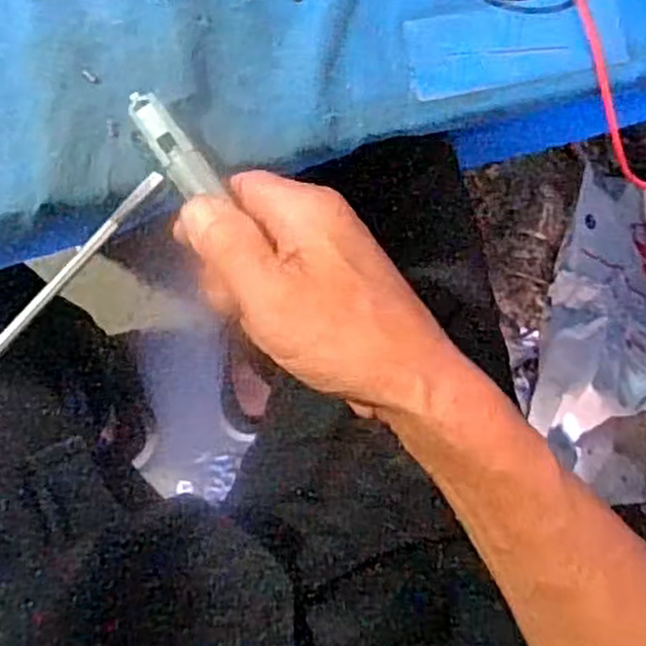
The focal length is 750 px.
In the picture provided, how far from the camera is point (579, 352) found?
916 mm

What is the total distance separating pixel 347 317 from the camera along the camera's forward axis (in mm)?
301

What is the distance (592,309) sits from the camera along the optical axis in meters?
0.929

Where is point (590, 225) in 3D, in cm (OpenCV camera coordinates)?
(33.5, -12.6, 93.2)

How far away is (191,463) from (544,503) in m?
0.736

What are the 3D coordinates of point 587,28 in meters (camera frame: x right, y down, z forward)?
(0.135, -0.150, 0.363)

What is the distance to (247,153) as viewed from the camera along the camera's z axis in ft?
1.151

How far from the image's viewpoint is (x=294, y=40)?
1.151 feet

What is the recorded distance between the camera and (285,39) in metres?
0.350

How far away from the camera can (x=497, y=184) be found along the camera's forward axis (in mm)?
977

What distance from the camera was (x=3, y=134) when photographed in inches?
13.57

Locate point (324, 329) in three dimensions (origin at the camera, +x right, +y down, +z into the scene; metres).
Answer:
(0.001, 0.001, 0.302)

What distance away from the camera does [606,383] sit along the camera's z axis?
0.927 metres

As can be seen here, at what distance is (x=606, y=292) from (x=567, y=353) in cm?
9.9
